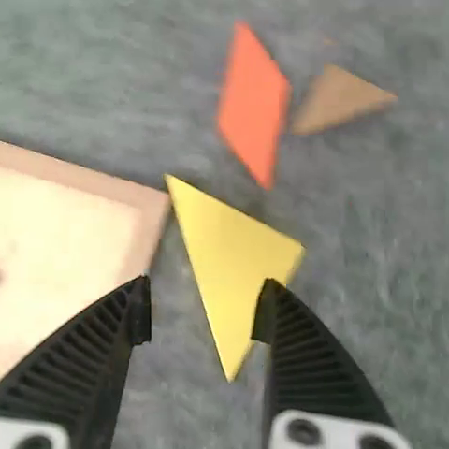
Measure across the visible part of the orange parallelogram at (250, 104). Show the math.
Real span: about 3.1 cm
Edge pixels: (220, 99), (287, 111)
Span in pixels = sqrt((287 - 220)^2 + (111 - 99)^2) = 68 px
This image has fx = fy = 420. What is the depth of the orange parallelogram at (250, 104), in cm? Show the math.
Distance = focal length * real span / span in pixels = 420 * 3.1 / 68 = 19.1 cm
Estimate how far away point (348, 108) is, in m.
0.191
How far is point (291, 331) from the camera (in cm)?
10.3
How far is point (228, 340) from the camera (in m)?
0.186
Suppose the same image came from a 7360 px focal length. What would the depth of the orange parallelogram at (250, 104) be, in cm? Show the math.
Distance = focal length * real span / span in pixels = 7360 * 3.1 / 68 = 335.5 cm
